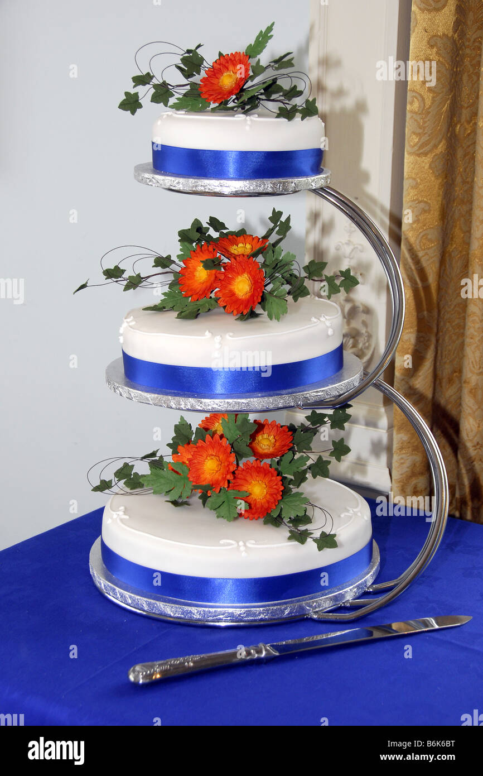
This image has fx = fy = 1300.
> At what distance from the camera does the silver cake stand appear? (Unit: feet)
Roughly 4.2 ft.
> Along the viewing direction, how far away is the bottom cake tier seen at (x=230, y=559)? (Unit: feet)
Roughly 4.3 ft.
> The cake knife is how far from the camera? (Unit: feet)
Roughly 4.1 ft.
